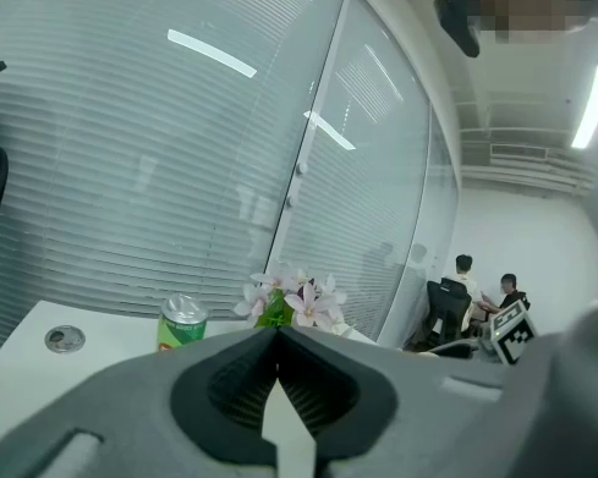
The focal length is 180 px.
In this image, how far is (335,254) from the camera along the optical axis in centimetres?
69.2

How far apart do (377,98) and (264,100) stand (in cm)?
60.4

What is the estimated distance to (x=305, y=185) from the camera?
53.2 centimetres

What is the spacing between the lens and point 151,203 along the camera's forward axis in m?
0.30

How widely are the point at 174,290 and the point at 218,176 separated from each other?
0.928ft

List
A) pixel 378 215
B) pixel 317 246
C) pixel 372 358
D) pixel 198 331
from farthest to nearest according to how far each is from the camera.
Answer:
pixel 378 215, pixel 317 246, pixel 198 331, pixel 372 358

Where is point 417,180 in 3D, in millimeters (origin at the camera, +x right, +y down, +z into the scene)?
(812, -396, 1130)

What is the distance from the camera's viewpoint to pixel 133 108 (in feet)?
0.77

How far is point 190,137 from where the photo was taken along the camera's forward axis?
1.057 ft

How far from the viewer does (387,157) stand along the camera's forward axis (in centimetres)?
80.8

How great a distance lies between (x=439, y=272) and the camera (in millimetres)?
2507

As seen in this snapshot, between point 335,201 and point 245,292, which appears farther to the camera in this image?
point 335,201

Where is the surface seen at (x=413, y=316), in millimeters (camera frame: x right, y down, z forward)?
(1393, 916, 1963)

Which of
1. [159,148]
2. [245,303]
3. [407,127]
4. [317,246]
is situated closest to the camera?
[245,303]

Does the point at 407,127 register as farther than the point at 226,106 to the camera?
Yes

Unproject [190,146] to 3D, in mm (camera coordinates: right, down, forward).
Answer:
(-227, -199, 327)

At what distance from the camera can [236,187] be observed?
1.354ft

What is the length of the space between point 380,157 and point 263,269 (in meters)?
0.71

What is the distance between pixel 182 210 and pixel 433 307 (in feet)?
7.93

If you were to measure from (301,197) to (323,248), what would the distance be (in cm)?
20.3

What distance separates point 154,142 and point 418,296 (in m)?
2.43

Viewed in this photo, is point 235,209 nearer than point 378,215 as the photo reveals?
Yes

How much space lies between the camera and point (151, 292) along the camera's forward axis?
32.8 cm
